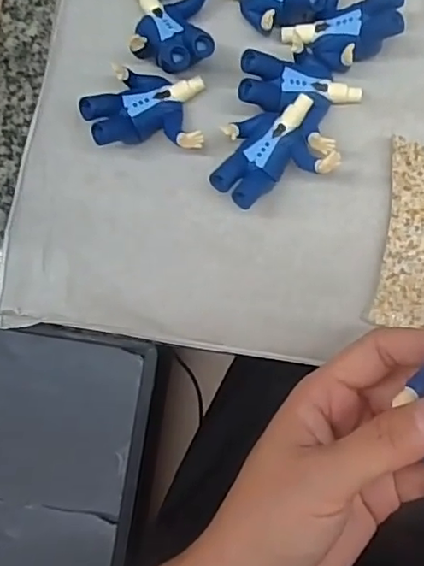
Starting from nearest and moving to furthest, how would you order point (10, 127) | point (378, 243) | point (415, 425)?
point (415, 425)
point (378, 243)
point (10, 127)

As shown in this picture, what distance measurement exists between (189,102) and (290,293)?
10.5cm

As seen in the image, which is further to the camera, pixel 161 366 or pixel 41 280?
pixel 161 366

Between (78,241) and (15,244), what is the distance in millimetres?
30

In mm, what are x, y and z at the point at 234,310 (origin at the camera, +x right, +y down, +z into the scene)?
(11, 13, 270)

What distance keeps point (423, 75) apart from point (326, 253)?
97 millimetres

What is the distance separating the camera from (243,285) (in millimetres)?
270

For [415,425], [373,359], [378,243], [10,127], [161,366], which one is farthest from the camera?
[161,366]

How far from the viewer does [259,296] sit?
0.879 feet

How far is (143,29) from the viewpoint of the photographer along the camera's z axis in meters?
0.274

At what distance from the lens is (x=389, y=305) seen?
0.251m

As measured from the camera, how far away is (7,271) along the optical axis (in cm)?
29.0

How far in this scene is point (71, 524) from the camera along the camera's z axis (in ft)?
3.560

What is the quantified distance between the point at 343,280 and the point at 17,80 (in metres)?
0.191

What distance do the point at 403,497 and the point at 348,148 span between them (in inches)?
6.10

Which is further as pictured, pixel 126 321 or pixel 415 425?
pixel 126 321

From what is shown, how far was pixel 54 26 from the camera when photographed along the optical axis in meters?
0.290

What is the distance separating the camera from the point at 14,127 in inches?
11.59

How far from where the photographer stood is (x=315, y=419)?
219mm

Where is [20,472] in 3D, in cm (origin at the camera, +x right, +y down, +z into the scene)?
(-34.3, 34.2, 109.9)

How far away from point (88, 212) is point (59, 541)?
0.955m

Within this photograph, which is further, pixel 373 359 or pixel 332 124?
pixel 332 124

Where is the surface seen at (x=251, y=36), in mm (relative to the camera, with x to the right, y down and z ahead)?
(20, -122, 275)
